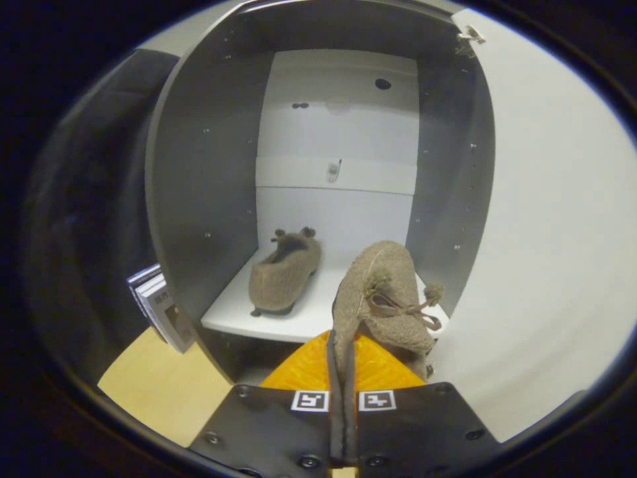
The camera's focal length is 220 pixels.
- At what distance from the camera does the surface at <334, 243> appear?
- ~47.9cm
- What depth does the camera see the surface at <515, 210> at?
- ~13.1cm
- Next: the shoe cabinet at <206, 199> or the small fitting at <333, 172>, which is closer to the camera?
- the shoe cabinet
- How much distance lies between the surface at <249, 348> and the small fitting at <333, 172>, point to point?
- ~44.2cm
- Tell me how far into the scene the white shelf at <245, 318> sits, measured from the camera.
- ~24.1cm
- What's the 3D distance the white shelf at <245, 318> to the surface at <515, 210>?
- ~31.8cm
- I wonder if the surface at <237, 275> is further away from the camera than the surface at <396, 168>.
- no
